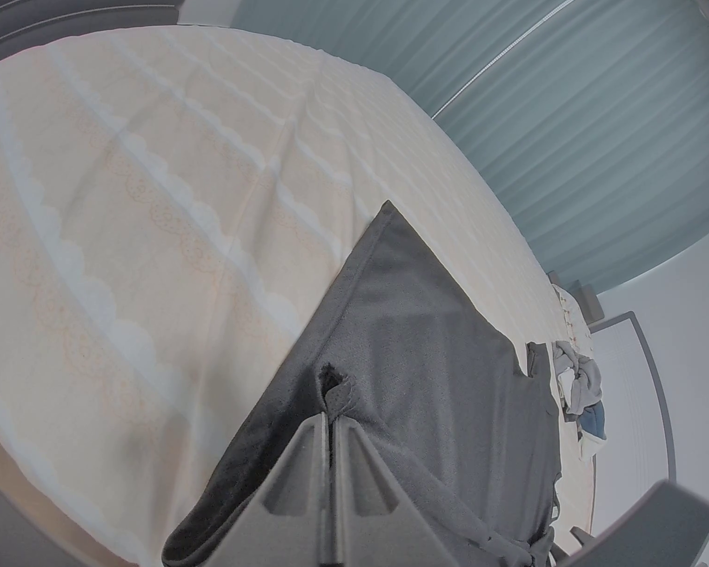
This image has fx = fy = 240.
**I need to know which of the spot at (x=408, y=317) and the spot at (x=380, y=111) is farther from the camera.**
The spot at (x=380, y=111).

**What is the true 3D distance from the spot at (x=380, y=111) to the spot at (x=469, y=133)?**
Roughly 1104 mm.

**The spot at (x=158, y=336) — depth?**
Roughly 88 mm.

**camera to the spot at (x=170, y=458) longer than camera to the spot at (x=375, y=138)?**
No.

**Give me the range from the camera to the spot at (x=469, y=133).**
Roughly 1241 mm.

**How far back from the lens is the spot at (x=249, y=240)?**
Roughly 140 mm.

